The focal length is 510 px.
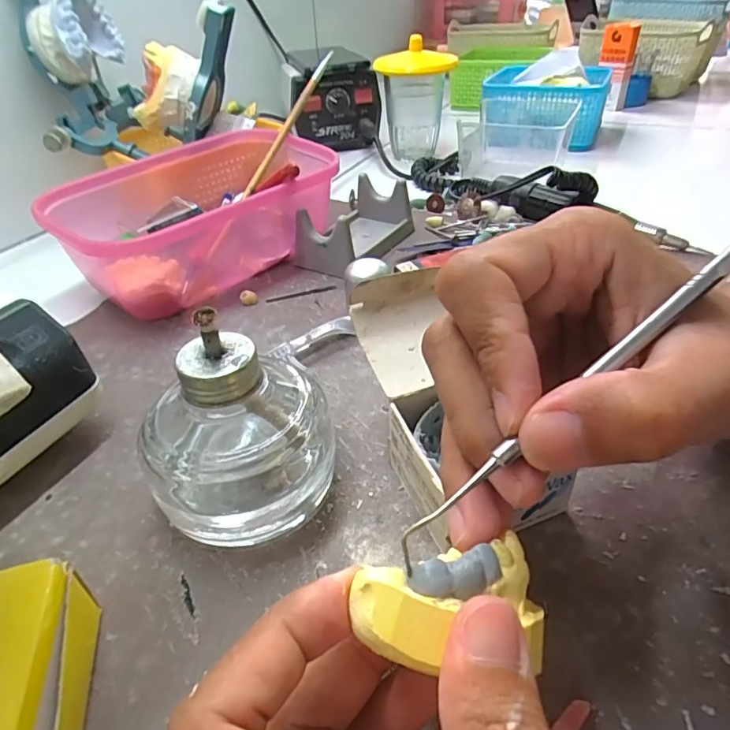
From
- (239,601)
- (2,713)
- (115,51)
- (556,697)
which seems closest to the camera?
(2,713)

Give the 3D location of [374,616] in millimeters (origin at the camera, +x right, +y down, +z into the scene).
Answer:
(2, 53, 107)

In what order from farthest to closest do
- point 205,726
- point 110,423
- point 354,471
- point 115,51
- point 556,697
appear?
point 115,51
point 110,423
point 354,471
point 556,697
point 205,726

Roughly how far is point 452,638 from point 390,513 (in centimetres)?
10.3

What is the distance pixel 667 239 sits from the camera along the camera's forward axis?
366 millimetres

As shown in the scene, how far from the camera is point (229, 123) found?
17.45 inches

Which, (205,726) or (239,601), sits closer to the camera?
(205,726)

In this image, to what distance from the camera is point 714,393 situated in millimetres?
115

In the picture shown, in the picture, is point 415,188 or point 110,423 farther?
point 415,188

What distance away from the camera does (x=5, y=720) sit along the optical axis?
12.5cm

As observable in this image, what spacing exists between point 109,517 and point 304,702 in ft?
0.44

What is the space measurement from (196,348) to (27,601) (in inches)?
3.57

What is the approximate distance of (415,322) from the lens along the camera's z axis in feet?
0.77

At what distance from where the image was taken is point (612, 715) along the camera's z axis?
0.485 feet

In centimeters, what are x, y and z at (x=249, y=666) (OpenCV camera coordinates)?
(-2.2, 5.8, 9.9)

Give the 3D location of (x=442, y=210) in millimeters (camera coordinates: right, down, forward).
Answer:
(67, -134, 442)

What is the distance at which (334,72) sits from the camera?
55.1 centimetres

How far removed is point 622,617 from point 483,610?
96mm

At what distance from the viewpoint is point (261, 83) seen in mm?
710

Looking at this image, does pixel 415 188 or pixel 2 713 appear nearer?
pixel 2 713

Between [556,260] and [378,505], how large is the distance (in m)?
0.12

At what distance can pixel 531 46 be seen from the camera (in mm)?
774

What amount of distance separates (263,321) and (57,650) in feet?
0.70
